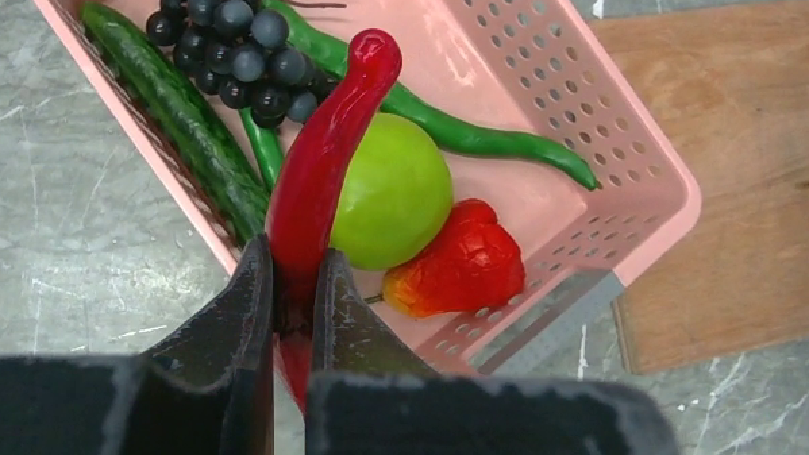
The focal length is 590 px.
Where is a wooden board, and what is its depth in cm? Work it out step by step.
Position in the image: (762, 174)
Edge pixels: (748, 4), (777, 343)
Apparent span = sqrt((777 - 748)^2 + (343 - 4)^2) = 340 px
Physical span ≈ 22.2 cm
Distance = focal length * physical span / apparent span = 590 * 22.2 / 340 = 38.5 cm
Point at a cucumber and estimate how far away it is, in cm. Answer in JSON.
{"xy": [172, 112], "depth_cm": 30.3}
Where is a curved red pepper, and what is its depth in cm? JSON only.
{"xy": [334, 153], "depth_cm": 12.3}
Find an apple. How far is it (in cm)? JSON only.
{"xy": [389, 189], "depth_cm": 26.9}
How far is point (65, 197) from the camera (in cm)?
32.0
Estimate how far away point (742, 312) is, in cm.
36.0
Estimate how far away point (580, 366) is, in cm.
35.4
